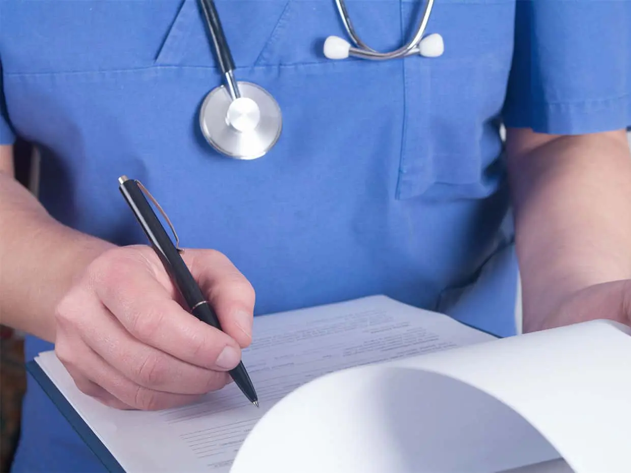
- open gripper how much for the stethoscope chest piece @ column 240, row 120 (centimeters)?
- 4.7 cm
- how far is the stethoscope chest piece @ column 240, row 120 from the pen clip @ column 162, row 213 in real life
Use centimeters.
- 7.2 cm
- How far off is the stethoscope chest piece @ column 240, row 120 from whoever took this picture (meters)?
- 0.640 m
